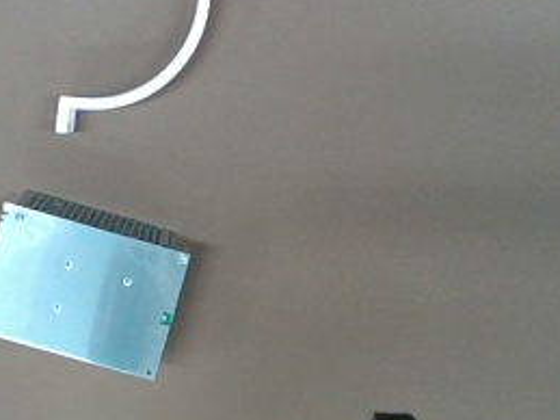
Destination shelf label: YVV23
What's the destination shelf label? The destination shelf label is YVV23.
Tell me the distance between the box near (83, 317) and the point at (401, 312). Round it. That's roughly 23 cm.
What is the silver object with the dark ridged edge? It looks like a metal-cased power supply unit with a terminal strip.
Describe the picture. A silver metal box with a dark ridged strip along one edge and a curved white piece lie on a plain brown surface.
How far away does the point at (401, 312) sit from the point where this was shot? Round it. Estimated at 62 cm.
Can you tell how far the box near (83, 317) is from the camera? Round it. Around 57 cm.
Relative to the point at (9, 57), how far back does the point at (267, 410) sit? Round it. Around 9 cm deeper.
